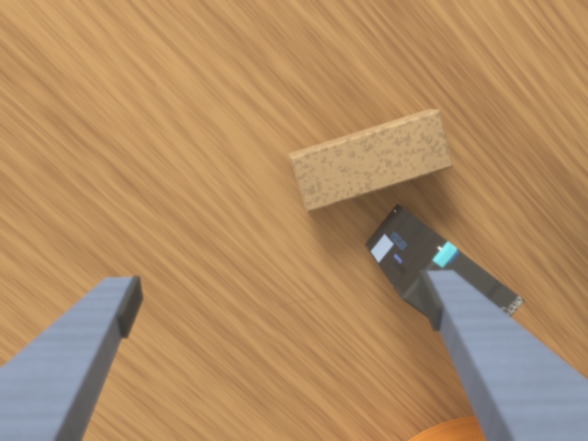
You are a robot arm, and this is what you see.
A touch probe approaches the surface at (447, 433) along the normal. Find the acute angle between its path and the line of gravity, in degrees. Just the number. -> 90
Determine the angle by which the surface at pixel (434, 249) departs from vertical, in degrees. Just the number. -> 0
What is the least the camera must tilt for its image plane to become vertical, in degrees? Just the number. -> 78
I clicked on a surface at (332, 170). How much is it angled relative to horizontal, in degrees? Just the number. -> 0
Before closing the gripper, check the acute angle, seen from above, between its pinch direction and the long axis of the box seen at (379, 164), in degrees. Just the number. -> 17
